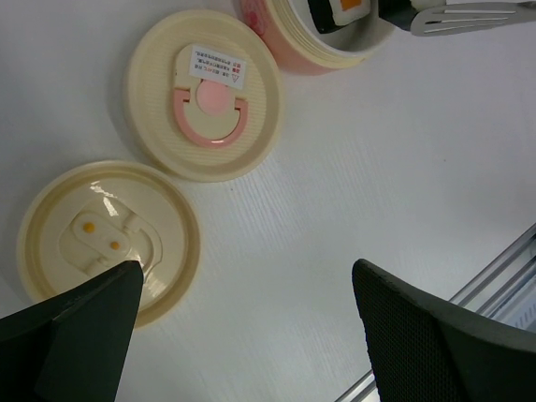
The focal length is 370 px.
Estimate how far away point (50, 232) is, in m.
0.228
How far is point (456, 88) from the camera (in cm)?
37.9
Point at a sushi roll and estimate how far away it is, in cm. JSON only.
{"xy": [333, 13], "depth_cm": 26.3}
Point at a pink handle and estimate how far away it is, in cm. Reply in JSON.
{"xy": [181, 95], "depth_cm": 24.2}
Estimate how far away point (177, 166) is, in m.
0.248
